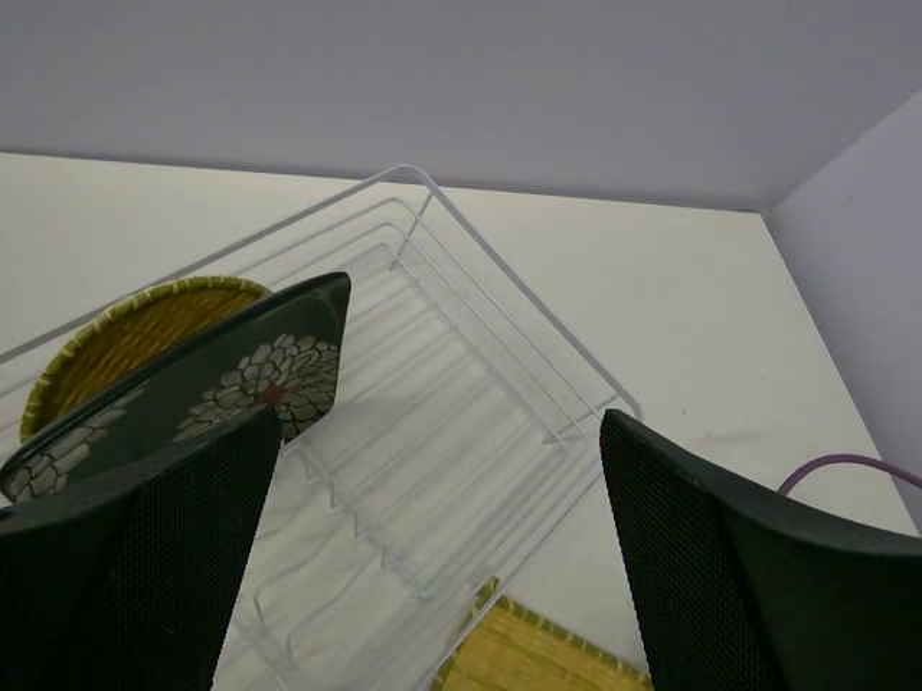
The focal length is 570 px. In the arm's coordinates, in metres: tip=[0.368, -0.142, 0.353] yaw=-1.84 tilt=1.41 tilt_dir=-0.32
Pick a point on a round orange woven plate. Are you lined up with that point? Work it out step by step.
Round orange woven plate: at (130, 326)
Where the gripper would land if it went straight down: (305, 581)
Error right in the picture ≈ -0.127 m
Error up in the picture ≈ 0.105 m
Picture right, in the arm's axes = (cos(yaw), sin(yaw)) = (cos(-1.84), sin(-1.84)) = (-0.266, -0.964)
Picture up, in the arm's axes = (-sin(yaw), cos(yaw)) = (0.964, -0.266)
Move = error right · picture right + error up · picture up = -0.127 · (-0.266, -0.964) + 0.105 · (0.964, -0.266) = (0.135, 0.094) m
New position = tip + move = (0.368, -0.142) + (0.135, 0.094) = (0.503, -0.048) m
Length of the move = √(0.135² + 0.094²) = 0.165 m
Lined up (within 0.02 m)? 0.165 ≥ 0.02, so no
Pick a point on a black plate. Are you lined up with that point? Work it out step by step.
Black plate: at (216, 389)
Where the gripper would land if it went straight down: (305, 581)
Error right in the picture ≈ -0.079 m
Error up in the picture ≈ 0.086 m
Picture right, in the arm's axes = (cos(yaw), sin(yaw)) = (cos(-1.84), sin(-1.84)) = (-0.266, -0.964)
Picture up, in the arm's axes = (-sin(yaw), cos(yaw)) = (0.964, -0.266)
Move = error right · picture right + error up · picture up = -0.079 · (-0.266, -0.964) + 0.086 · (0.964, -0.266) = (0.104, 0.053) m
New position = tip + move = (0.368, -0.142) + (0.104, 0.053) = (0.472, -0.089) m
Length of the move = √(0.104² + 0.053²) = 0.117 m
Lined up (within 0.02 m)? 0.117 ≥ 0.02, so no
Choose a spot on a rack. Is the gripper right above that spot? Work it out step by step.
Rack: at (476, 389)
Where the gripper would land if it went straight down: (305, 581)
Error right in the picture ≈ 0.137 m
Error up in the picture ≈ 0.185 m
Picture right, in the arm's axes = (cos(yaw), sin(yaw)) = (cos(-1.84), sin(-1.84)) = (-0.266, -0.964)
Picture up, in the arm's axes = (-sin(yaw), cos(yaw)) = (0.964, -0.266)
Move = error right · picture right + error up · picture up = 0.137 · (-0.266, -0.964) + 0.185 · (0.964, -0.266) = (0.142, -0.181) m
New position = tip + move = (0.368, -0.142) + (0.142, -0.181) = (0.510, -0.323) m
Length of the move = √(0.142² + (-0.181)²) = 0.230 m
Lined up (within 0.02 m)? 0.230 ≥ 0.02, so no
